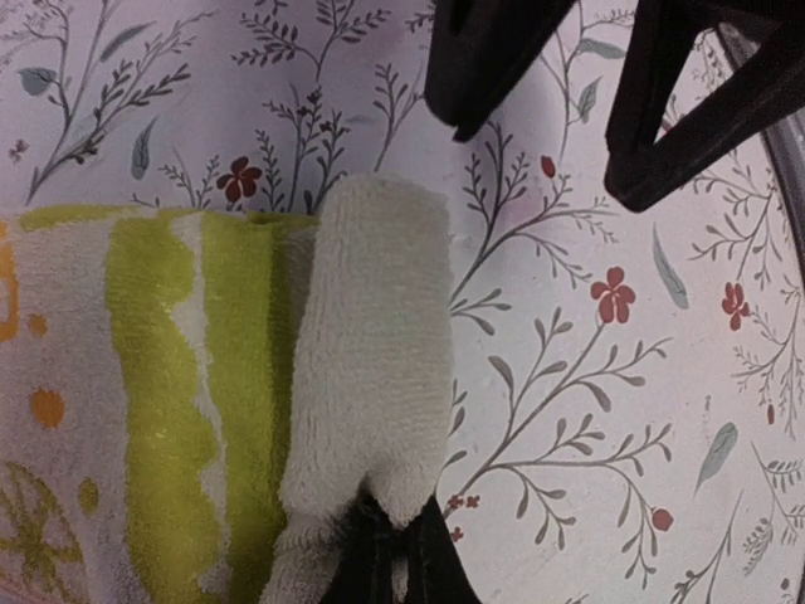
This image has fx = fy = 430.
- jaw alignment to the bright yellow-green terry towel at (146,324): left: 5.7 centimetres, up: 4.5 centimetres
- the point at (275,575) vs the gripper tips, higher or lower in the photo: lower
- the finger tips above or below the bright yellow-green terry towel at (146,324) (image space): below
